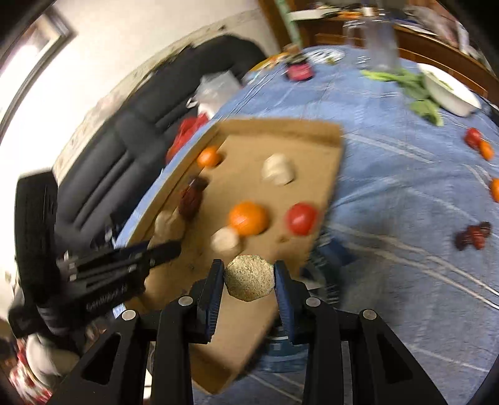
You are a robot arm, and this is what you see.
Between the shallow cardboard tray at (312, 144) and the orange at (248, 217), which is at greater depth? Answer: It's the shallow cardboard tray.
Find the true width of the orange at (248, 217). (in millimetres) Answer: Approximately 39 mm.
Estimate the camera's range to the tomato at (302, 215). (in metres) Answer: Around 0.165 m.
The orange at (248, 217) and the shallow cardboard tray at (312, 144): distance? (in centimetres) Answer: About 13.6 cm apart.
